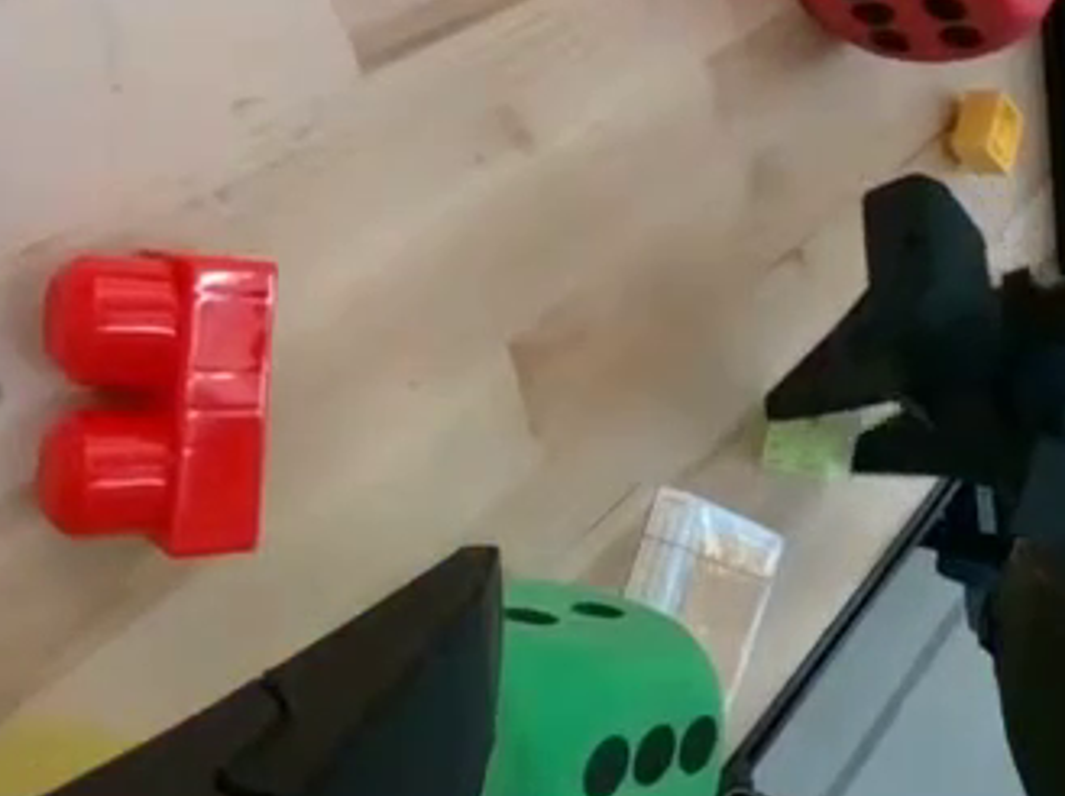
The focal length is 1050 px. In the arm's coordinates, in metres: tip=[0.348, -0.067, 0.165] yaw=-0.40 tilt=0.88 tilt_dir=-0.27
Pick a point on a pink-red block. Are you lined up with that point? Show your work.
Pink-red block: pixel (163, 399)
Where the gripper would land, going straight down: (98, 375)
Error right in the image ≈ 0.010 m
Error up in the image ≈ -0.006 m
Image right, in the arm's axes = (cos(yaw), sin(yaw)) = (cos(-0.40), sin(-0.40)) = (0.921, -0.389)
Image up, in the arm's axes = (-sin(yaw), cos(yaw)) = (0.389, 0.921)
Move = error right × image right + error up × image up = 0.010 × (0.921, -0.389) + (-0.006) × (0.389, 0.921) = (0.007, -0.009) m
Goal = tip + move = (0.348, -0.067) + (0.007, -0.009) = (0.355, -0.076) m
Distance to move = √(0.007² + (-0.009)²) = 0.011 m
Lined up (within 0.02 m)? 0.011 < 0.02, so yes
